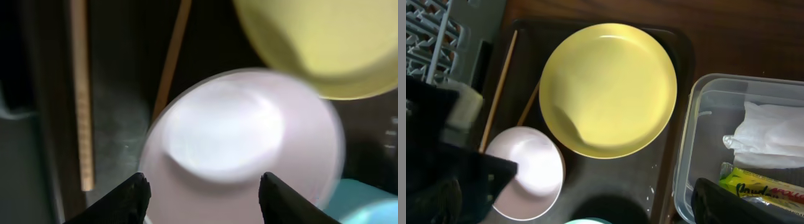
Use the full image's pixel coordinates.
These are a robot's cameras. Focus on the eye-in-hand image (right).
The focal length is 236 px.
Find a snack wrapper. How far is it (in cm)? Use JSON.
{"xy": [760, 182], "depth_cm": 25.5}
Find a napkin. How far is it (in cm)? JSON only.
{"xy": [767, 131], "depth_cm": 24.8}
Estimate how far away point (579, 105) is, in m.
0.34
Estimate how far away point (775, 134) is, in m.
0.25
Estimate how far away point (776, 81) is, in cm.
20.2
